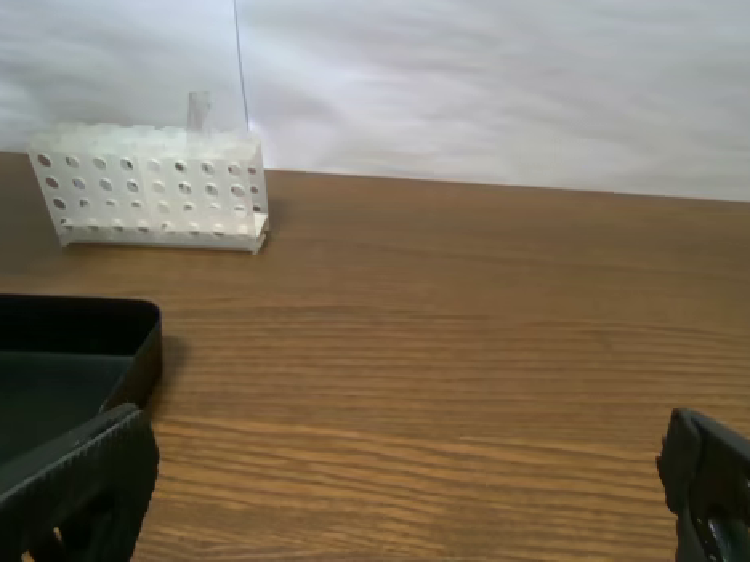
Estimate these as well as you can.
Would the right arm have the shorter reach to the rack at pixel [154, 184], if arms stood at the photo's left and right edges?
no
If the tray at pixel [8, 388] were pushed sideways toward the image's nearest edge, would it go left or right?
left
